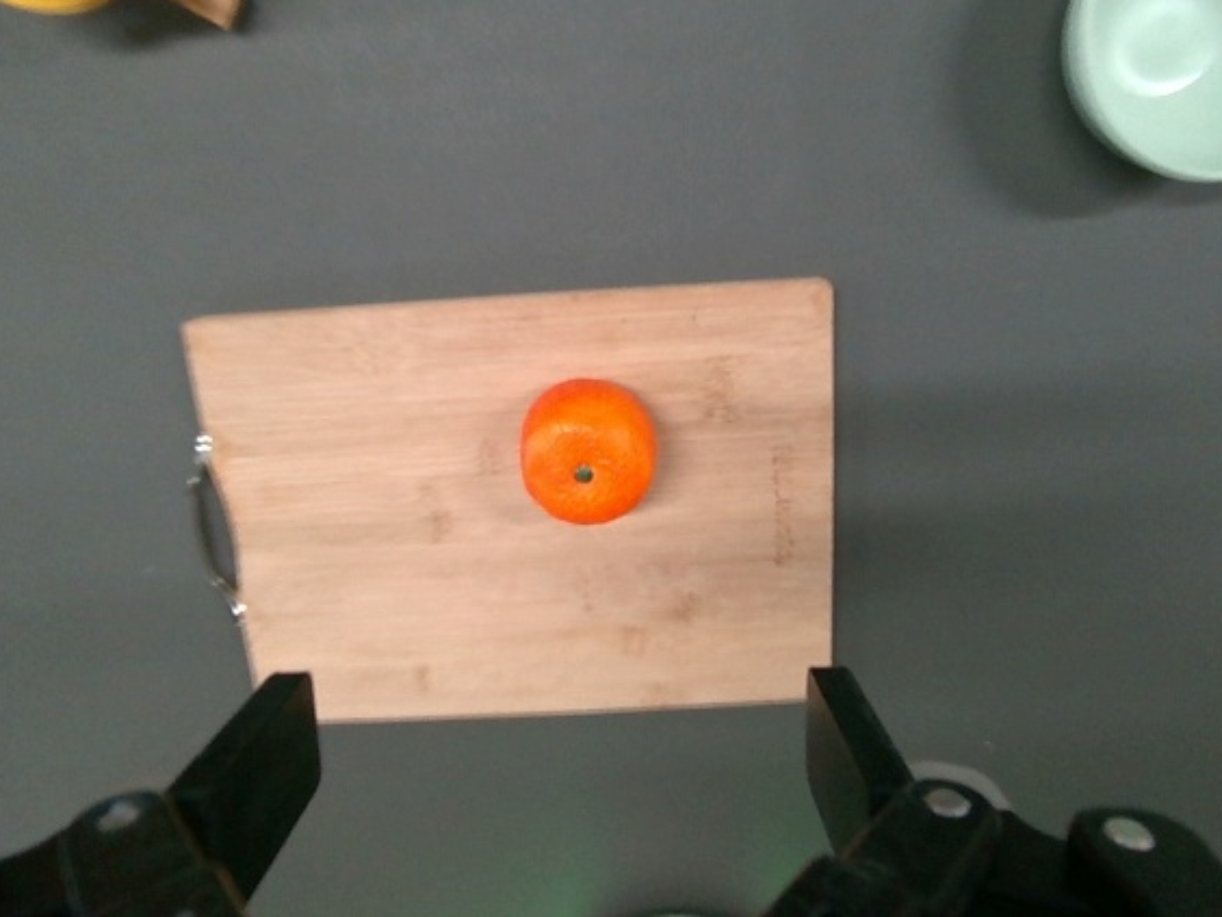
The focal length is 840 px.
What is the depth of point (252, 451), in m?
0.446
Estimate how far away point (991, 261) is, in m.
0.425
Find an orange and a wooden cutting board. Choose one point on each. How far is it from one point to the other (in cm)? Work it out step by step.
Orange: pixel (590, 449), depth ≈ 38.9 cm
Wooden cutting board: pixel (406, 575), depth ≈ 46.3 cm
Difference in the image plane ≈ 12.7 cm
Depth difference = 46.3 - 38.9 = 7.4 cm
Straight-line distance = √(difference in the image plane² + depth difference²) = √(12.7² + 7.4²) = 14.7 cm
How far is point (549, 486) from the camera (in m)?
0.394
